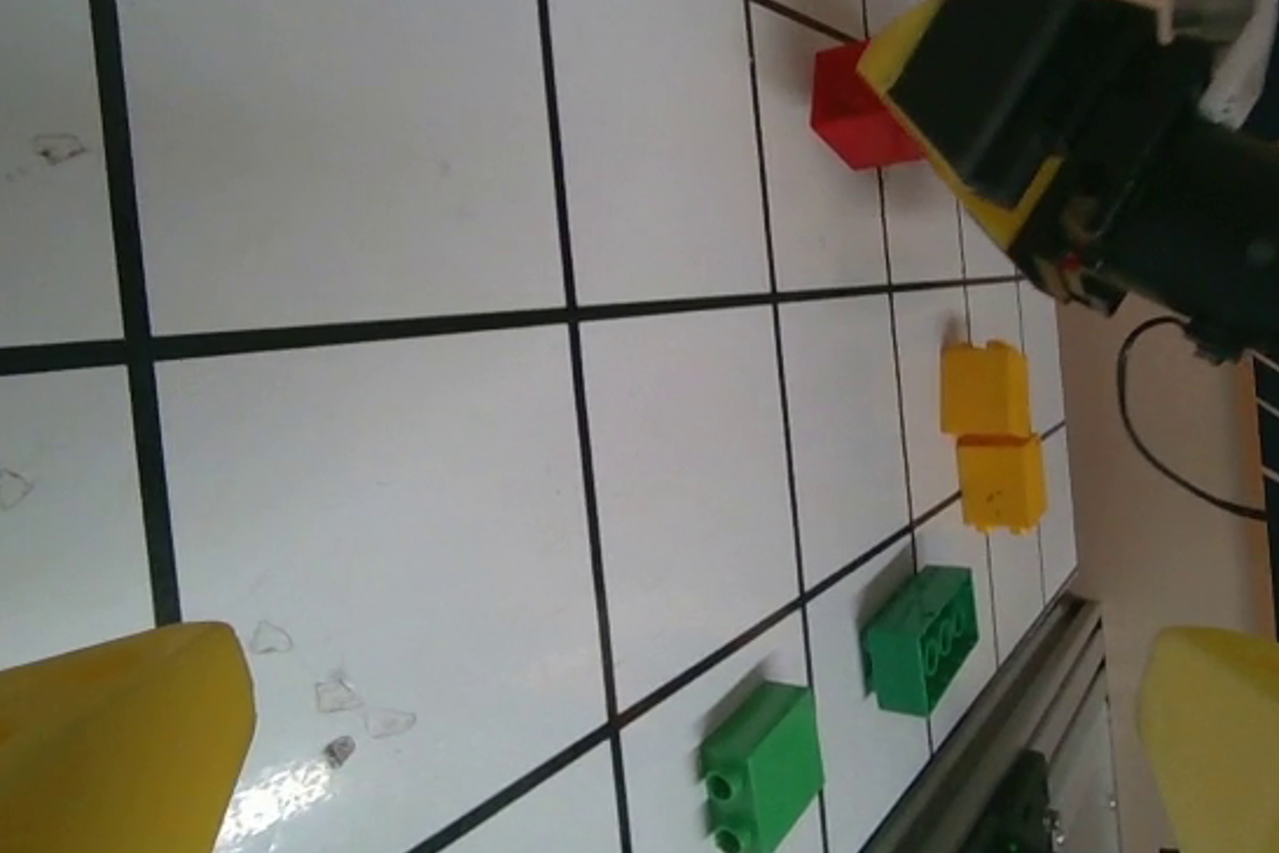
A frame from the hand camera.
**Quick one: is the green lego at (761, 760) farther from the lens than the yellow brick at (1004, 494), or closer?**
closer

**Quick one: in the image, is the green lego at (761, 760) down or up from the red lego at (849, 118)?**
down

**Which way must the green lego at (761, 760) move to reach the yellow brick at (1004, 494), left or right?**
right

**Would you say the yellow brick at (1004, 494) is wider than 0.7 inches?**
yep

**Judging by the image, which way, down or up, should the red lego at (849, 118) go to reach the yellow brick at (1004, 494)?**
down

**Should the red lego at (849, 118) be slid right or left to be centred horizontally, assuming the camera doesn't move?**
left

